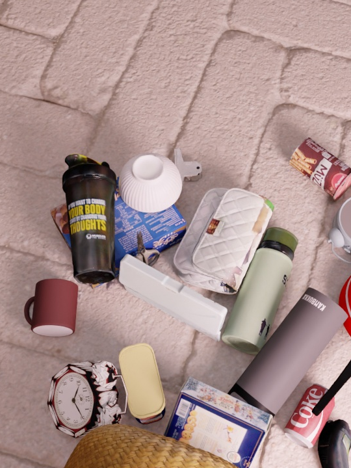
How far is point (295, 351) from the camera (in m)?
0.946
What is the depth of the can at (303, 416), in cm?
99.0
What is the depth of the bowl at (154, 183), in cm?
108.9
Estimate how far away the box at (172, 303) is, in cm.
102.0
